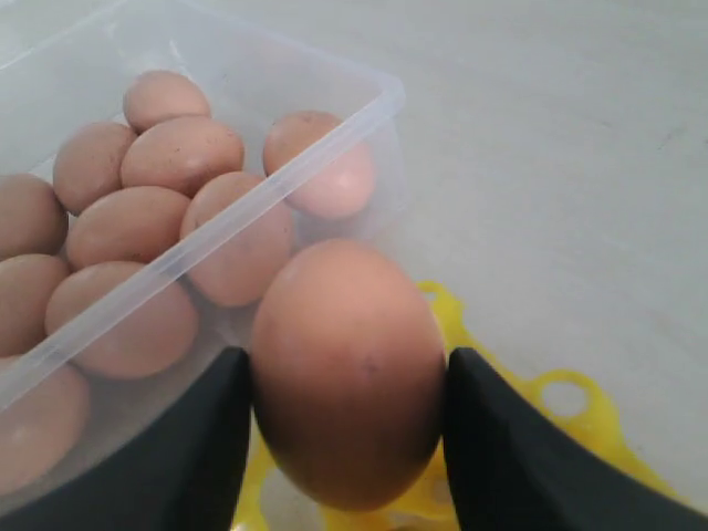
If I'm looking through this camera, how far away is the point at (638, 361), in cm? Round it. about 17 centimetres
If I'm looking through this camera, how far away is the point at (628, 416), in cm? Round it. about 16 centimetres
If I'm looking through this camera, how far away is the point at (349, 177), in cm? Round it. about 21 centimetres
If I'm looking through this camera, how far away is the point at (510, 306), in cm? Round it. about 19 centimetres
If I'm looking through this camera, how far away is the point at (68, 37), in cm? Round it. about 33 centimetres
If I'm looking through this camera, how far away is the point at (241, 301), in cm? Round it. about 21 centimetres
